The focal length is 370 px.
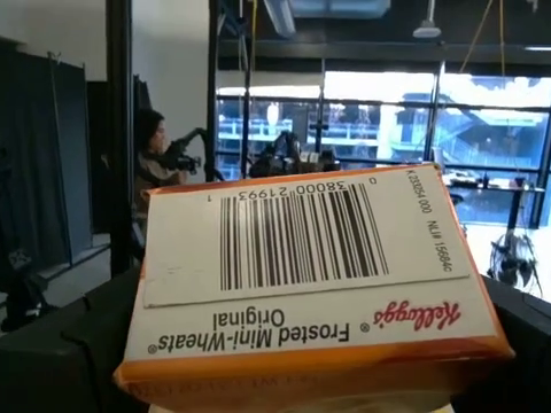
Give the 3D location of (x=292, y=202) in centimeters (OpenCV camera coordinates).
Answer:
(0.4, -0.1, 8.2)

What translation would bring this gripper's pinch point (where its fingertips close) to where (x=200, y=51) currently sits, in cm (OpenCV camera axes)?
(-63.0, -130.5, 295.0)

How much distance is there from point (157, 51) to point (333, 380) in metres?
3.449

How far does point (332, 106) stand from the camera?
4007mm

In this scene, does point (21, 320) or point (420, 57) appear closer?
point (21, 320)

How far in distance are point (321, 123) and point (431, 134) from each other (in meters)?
1.138

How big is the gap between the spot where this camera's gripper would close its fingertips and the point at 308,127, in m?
4.065

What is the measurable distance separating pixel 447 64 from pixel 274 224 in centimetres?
434.2

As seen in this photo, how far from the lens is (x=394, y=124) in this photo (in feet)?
13.003

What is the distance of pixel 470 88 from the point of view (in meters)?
3.802

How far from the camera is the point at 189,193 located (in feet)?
0.280

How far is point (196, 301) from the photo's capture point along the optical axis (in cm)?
7.2

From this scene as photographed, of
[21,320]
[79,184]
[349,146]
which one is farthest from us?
[349,146]

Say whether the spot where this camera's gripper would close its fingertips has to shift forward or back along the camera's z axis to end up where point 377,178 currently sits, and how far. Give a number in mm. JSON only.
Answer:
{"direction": "back", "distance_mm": 26}

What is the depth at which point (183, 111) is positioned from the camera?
10.284 ft

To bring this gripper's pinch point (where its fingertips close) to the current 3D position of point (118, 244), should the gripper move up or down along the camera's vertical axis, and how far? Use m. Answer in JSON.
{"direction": "down", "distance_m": 0.055}

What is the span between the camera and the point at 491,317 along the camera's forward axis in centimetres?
6.6

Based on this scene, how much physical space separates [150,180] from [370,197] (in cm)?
196.8

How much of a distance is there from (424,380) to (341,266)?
0.086 ft

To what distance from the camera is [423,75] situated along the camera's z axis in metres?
3.839

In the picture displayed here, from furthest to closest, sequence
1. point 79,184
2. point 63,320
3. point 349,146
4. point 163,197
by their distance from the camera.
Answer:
1. point 349,146
2. point 79,184
3. point 163,197
4. point 63,320

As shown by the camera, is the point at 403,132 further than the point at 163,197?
Yes

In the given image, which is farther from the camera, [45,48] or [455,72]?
[455,72]

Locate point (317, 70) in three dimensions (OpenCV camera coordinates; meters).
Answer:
(0.442, -1.440, 3.959)

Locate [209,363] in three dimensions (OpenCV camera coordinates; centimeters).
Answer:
(-1.2, 2.8, 6.6)

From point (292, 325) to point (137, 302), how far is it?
30 millimetres

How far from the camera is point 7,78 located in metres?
2.515
